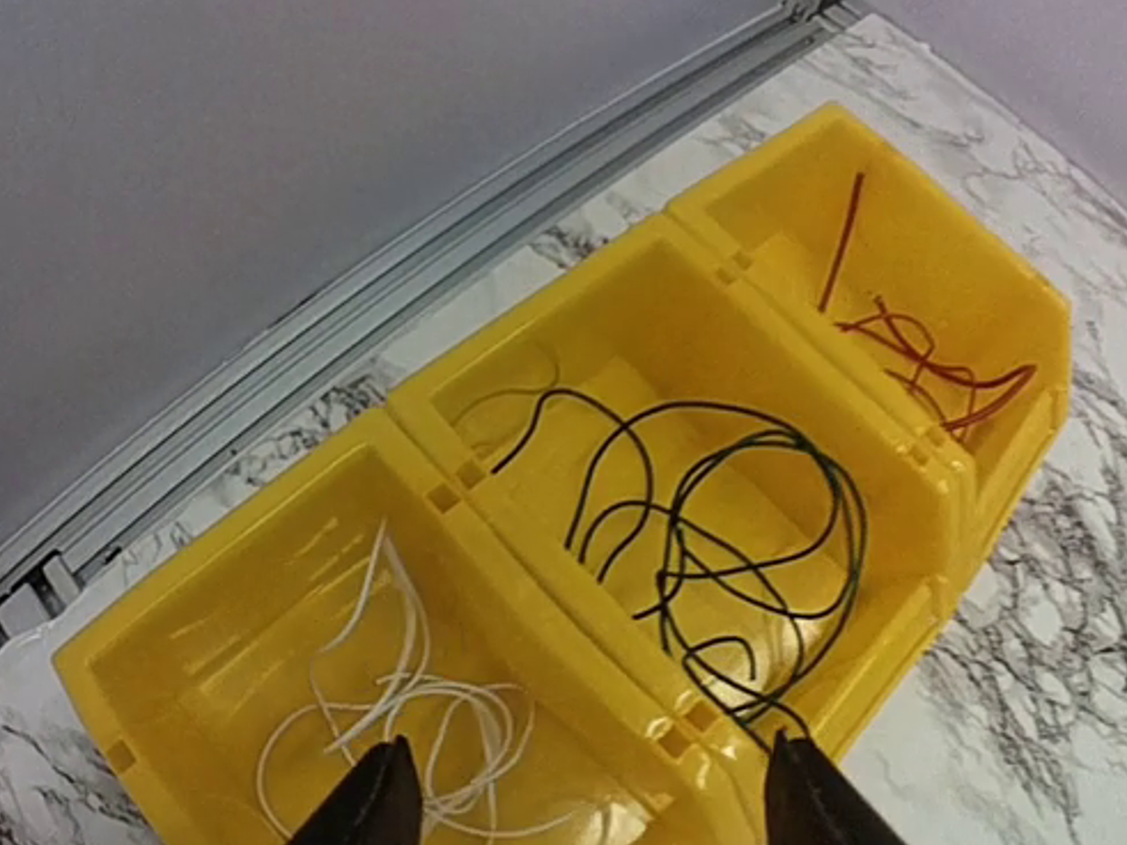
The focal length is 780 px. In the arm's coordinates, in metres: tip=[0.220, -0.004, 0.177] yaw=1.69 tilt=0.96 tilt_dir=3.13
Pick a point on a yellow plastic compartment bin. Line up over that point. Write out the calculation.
Yellow plastic compartment bin: at (187, 673)
Where the gripper would land: (508, 778)
Gap right in the picture ≈ -0.108 m
Gap up in the picture ≈ 0.026 m
Picture right, in the arm's axes = (cos(yaw), sin(yaw)) = (cos(1.69), sin(1.69)) = (-0.119, 0.993)
Picture up, in the arm's axes = (-sin(yaw), cos(yaw)) = (-0.993, -0.119)
Move = gap right · picture right + gap up · picture up = -0.108 · (-0.119, 0.993) + 0.026 · (-0.993, -0.119) = (-0.013, -0.110) m
New position = tip + move = (0.220, -0.004) + (-0.013, -0.110) = (0.207, -0.114) m
Length of the move = √((-0.013)² + (-0.110)²) = 0.111 m
Lined up to begin with (within 0.02 m)? 0.111 ≥ 0.02, so no
